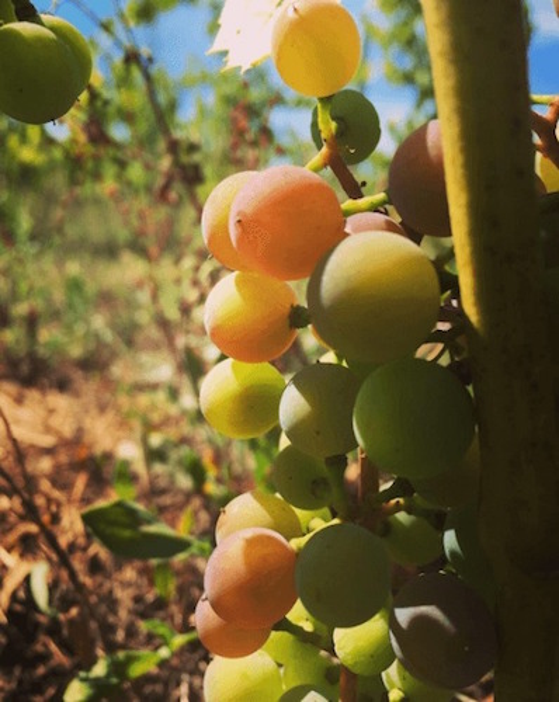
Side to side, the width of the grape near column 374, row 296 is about 1.5cm.
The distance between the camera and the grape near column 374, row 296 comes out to 13.4cm.
